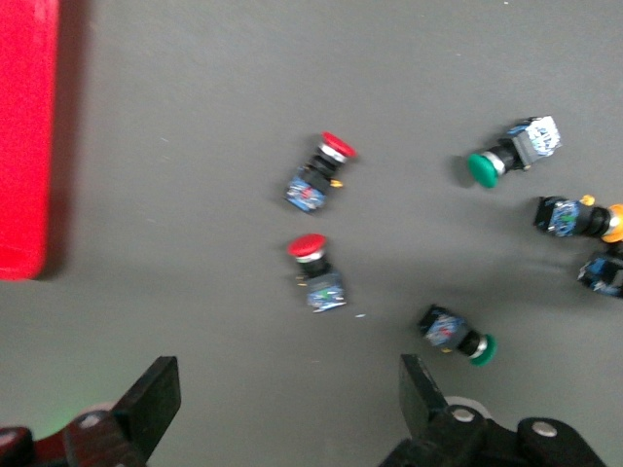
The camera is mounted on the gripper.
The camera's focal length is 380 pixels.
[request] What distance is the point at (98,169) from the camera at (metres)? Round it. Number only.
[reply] 0.39
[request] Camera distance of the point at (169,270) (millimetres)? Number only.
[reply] 417
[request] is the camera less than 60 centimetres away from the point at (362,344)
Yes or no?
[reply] yes
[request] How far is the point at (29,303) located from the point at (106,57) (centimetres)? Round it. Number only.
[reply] 29
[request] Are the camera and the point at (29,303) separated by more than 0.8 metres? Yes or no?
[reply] no
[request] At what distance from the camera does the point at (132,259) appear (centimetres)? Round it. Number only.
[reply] 41
